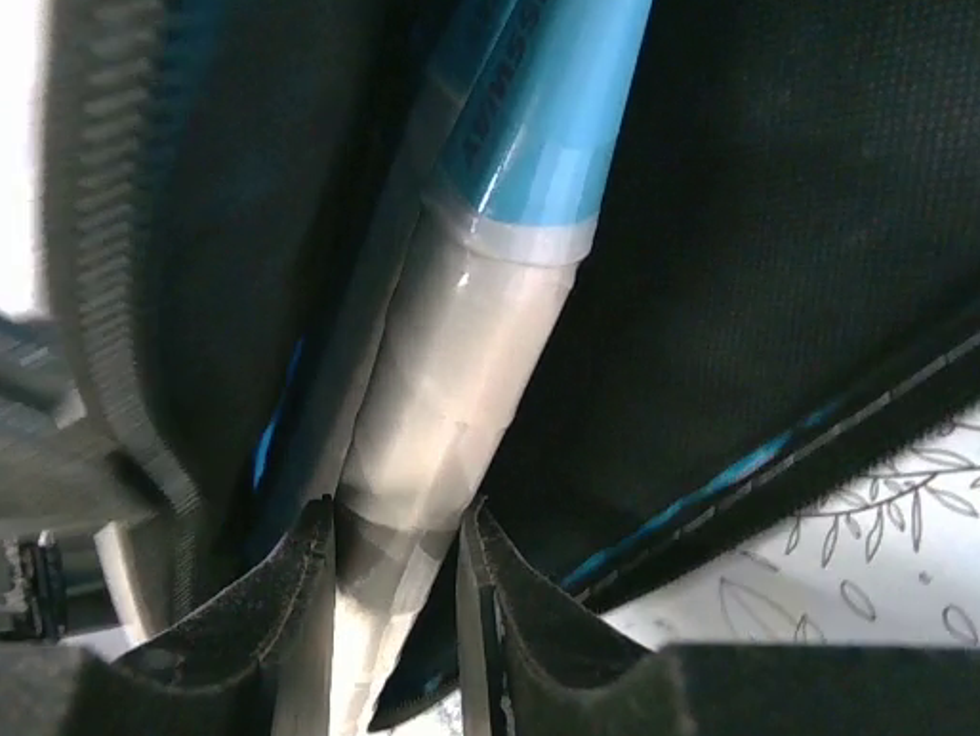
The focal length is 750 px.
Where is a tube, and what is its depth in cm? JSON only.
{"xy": [504, 237], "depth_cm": 10.7}
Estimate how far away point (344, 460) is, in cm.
14.9
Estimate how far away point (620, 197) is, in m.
0.153
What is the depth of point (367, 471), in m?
0.135
